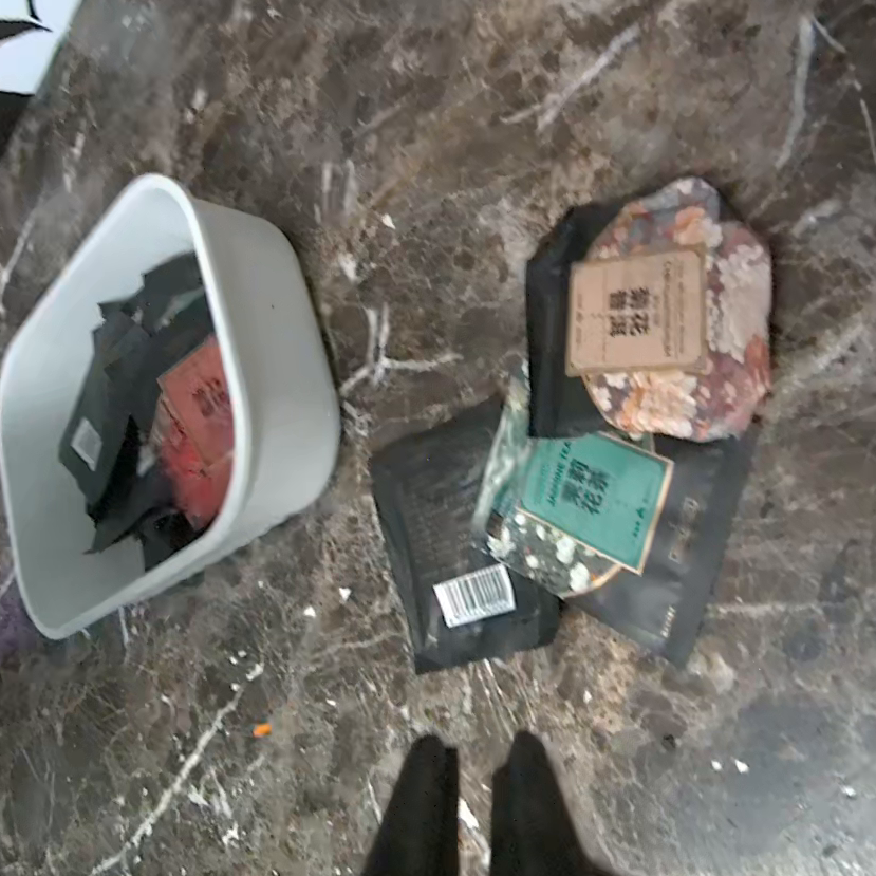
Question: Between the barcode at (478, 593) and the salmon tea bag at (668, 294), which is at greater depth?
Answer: barcode

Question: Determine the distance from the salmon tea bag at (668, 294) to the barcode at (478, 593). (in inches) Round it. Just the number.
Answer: 5

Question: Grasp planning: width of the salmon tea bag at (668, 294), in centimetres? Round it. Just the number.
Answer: 7

